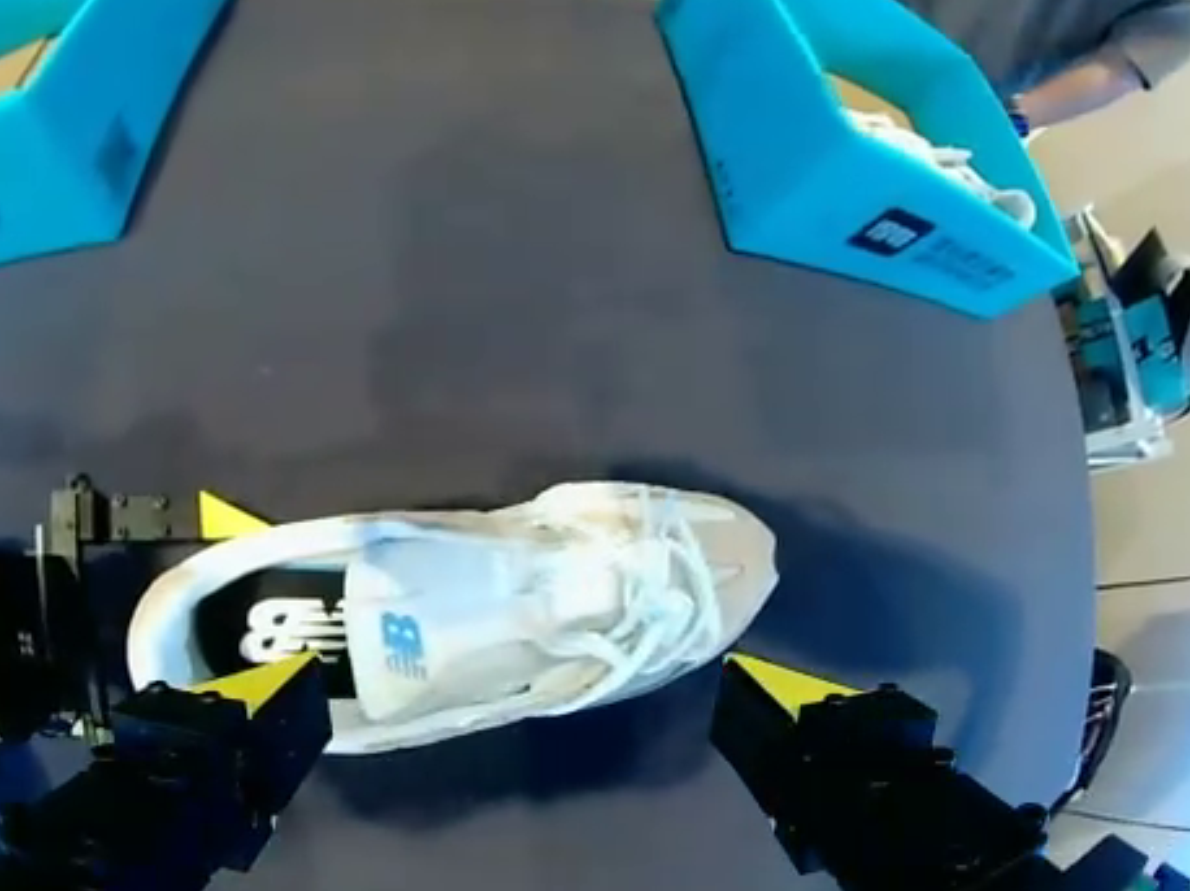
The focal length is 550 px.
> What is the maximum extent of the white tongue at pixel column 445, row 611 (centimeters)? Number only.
9
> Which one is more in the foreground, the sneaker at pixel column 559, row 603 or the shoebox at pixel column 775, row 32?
sneaker
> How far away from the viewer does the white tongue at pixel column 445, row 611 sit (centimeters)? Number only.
17
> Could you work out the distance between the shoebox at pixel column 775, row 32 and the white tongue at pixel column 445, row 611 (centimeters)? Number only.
38
